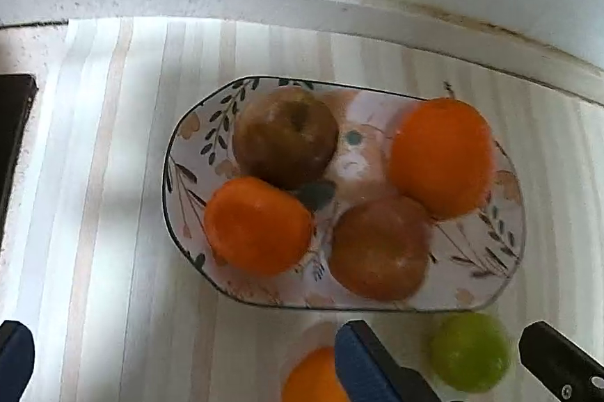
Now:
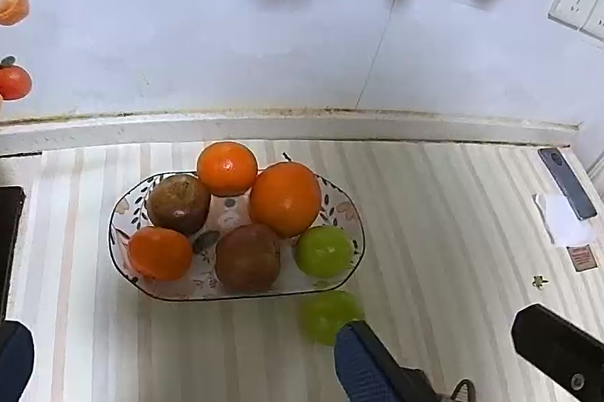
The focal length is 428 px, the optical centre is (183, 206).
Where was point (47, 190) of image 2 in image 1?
[71, 82]
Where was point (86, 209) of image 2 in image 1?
[129, 120]
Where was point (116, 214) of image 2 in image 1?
[179, 138]
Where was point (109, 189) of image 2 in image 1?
[168, 91]
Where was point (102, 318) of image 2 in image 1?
[140, 306]
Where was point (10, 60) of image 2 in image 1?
out of view
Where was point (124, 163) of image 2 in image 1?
[195, 50]
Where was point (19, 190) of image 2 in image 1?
[29, 81]
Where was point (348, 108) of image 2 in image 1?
[515, 31]
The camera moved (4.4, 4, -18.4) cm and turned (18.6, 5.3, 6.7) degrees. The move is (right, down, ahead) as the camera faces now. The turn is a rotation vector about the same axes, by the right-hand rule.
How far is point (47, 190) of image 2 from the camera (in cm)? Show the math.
Same point in image 1: (71, 82)
Lens distortion: too large to triangulate
Estimated depth: about 51.2 cm
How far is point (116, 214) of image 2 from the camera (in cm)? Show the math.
Same point in image 1: (179, 138)
Lens distortion: small
Corrected for the turn = (179, 138) rotated by (-18.6, -5.3, -6.7) degrees = (139, 281)
Disparity in y = 281 - 214 = 67 px
Pixels from centre = 281 - 206 = 75 px
Depth = (focal length * move down - pixels from centre * move ahead) / disparity = (428 * 4 - 75 * (-18.4)) / 67 = (1712 - (-1380)) / 67 = 3092 / 67 = 46.1 cm
